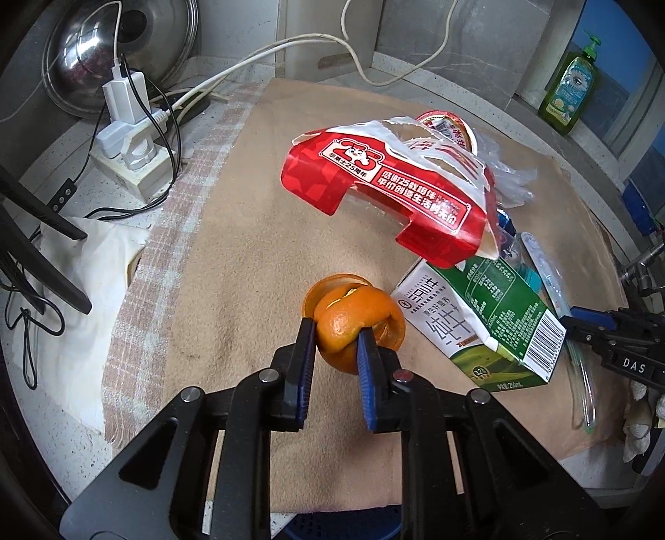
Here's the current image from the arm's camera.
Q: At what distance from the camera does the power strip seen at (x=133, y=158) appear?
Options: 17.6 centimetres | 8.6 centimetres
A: 17.6 centimetres
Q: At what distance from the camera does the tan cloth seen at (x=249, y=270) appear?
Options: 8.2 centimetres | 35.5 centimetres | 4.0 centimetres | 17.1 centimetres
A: 17.1 centimetres
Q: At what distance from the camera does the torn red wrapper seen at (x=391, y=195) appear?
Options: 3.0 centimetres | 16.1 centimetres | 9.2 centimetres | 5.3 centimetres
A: 9.2 centimetres
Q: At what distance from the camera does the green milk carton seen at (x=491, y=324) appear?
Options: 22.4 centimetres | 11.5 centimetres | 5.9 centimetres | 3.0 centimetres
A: 11.5 centimetres
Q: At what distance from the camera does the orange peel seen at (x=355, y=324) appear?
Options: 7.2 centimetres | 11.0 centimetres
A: 11.0 centimetres
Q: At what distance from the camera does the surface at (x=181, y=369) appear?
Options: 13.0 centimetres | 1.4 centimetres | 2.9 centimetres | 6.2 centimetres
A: 13.0 centimetres
